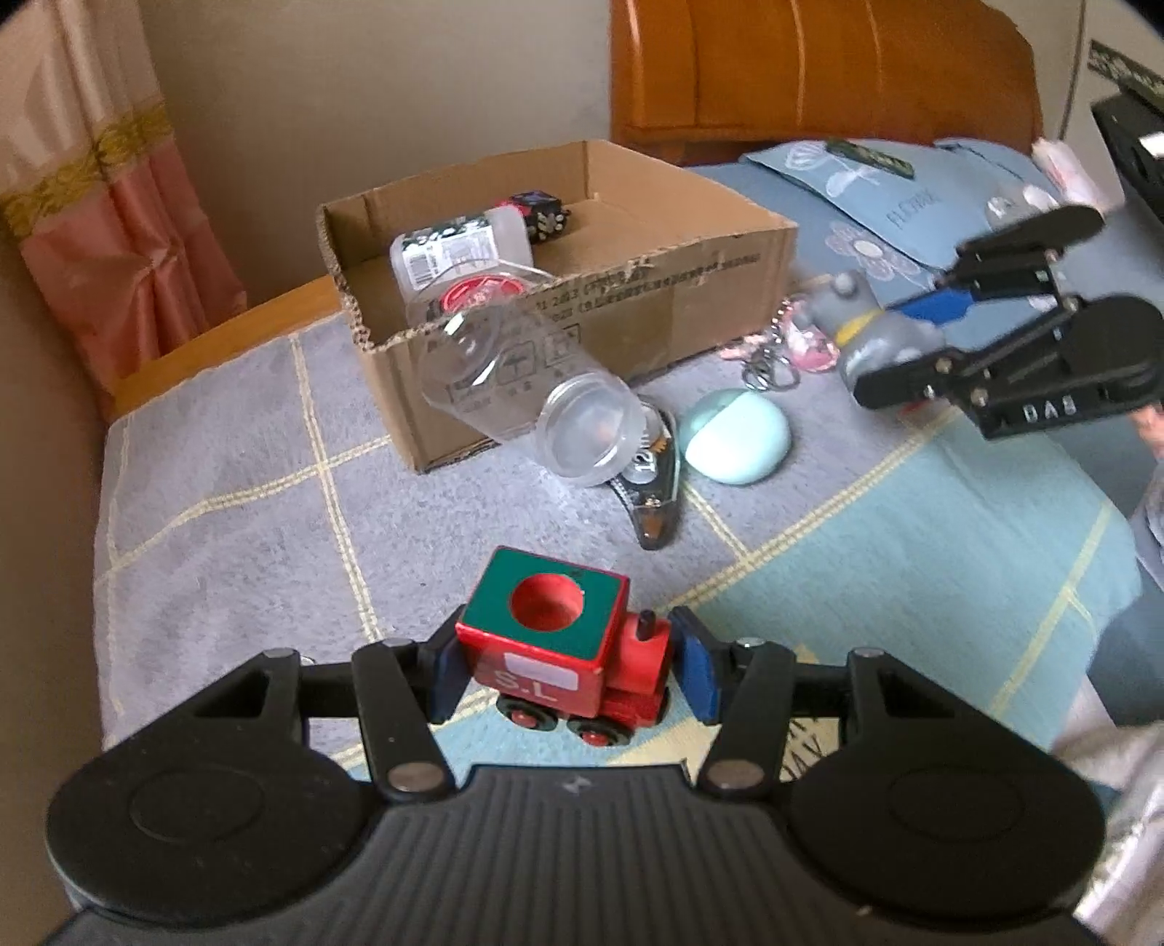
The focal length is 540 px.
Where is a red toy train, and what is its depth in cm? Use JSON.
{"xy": [564, 652], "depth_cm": 11.4}
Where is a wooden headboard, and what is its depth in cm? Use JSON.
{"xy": [801, 73], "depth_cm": 72.7}
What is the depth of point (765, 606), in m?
0.21
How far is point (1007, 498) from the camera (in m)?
0.24
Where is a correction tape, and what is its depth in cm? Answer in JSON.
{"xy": [652, 481], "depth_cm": 24.5}
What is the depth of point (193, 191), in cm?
50.0
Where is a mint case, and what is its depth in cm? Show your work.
Location: (739, 437)
Edge pixels: (698, 400), (772, 474)
Size in the image = √((772 - 698)² + (474 - 400)²) = 105 px
True size ≈ 5.1 cm
Distance = focal length × true size / size in the image = 540 × 5.1 / 105 = 26.2 cm
